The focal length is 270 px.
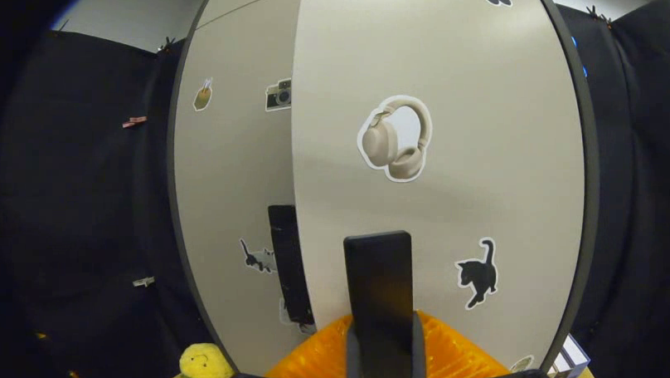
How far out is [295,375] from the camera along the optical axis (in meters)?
0.078

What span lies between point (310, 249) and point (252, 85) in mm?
229

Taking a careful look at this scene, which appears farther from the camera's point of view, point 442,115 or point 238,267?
point 238,267

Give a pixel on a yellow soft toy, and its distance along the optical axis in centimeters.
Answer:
[204, 365], 50.9 centimeters

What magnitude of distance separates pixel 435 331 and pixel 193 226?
0.331m

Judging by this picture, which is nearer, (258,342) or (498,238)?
(498,238)

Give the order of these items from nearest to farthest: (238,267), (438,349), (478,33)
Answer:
(438,349) < (478,33) < (238,267)

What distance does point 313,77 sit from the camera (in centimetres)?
14.2

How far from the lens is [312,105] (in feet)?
0.468

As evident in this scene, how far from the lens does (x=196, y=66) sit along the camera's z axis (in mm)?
313

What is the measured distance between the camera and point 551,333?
0.149 meters

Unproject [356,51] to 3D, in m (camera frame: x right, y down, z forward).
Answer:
(0.009, -0.095, 0.142)

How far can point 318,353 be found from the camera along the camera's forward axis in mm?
95

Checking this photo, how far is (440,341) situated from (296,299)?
16.2 cm

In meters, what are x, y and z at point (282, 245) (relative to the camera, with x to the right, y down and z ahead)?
(-0.047, 0.054, 0.222)

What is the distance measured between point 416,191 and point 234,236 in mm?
237

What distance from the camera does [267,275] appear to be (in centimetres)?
28.9

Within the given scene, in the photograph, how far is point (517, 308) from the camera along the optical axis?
14.6 cm
